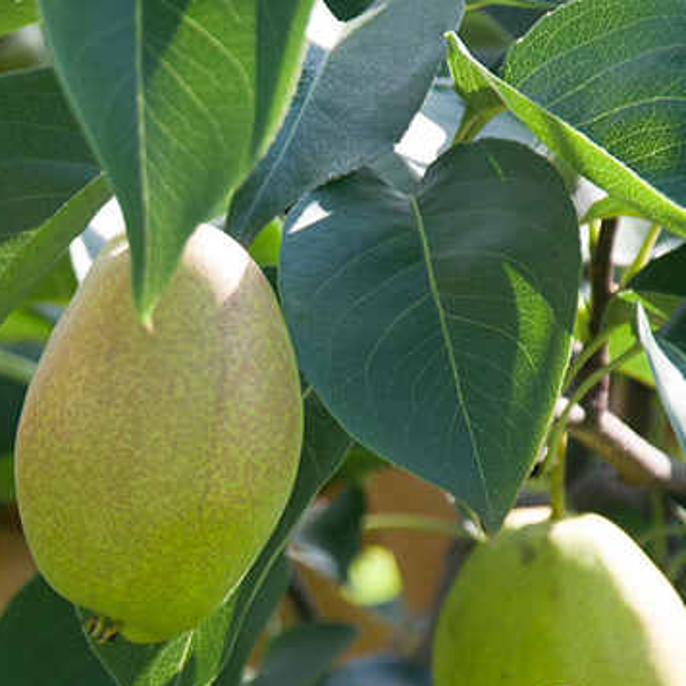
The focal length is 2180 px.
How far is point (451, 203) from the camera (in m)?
0.497
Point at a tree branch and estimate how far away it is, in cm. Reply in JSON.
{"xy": [629, 453], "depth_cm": 55.6}
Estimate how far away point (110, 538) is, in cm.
43.0
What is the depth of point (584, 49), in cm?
49.5
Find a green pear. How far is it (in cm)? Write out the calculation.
Location: (158, 438)
Opposite edges: (120, 631), (209, 226)
Apparent span = sqrt((209 - 120)**2 + (631 - 226)**2) = 415 px
Physical span ~ 8.3 cm
Depth = focal length * physical span / apparent span = 2180 * 8.3 / 415 = 43.6 cm
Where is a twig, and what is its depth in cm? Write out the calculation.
Location: (600, 315)
Opposite edges: (594, 419), (606, 220)
Apparent span = sqrt((606 - 594)**2 + (419 - 220)**2) = 199 px
Physical span ~ 5.1 cm
Depth = focal length * physical span / apparent span = 2180 * 5.1 / 199 = 55.9 cm
